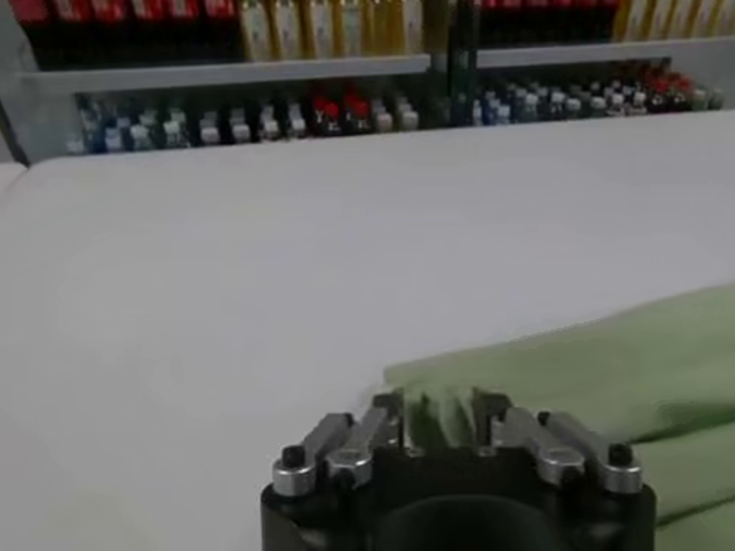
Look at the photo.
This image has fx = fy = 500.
**Which of the point at <497, 71> and the point at <193, 297> is the camera farther from?**
the point at <497, 71>

**Camera distance of the point at <565, 202> in centimeters? No need to be exact.**
43 centimeters

**Need depth of the point at <681, 26> from the camera. Measure in centimeters. No need to be exact.**
129 centimeters

**Is the point at <65, 153> or is the point at <412, 331> the farther one from the camera?**
the point at <65, 153>

